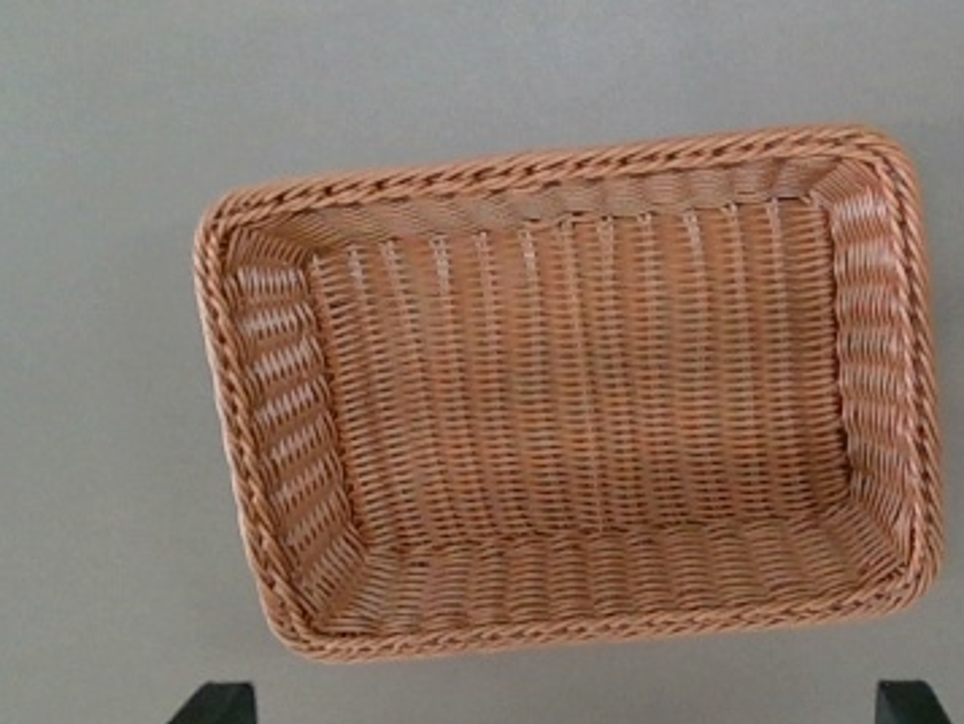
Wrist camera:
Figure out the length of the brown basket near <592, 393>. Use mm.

My estimate is 338 millimetres.

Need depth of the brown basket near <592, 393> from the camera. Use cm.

Looks like 56.0 centimetres.

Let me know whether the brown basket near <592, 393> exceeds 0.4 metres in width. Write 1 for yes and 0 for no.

0

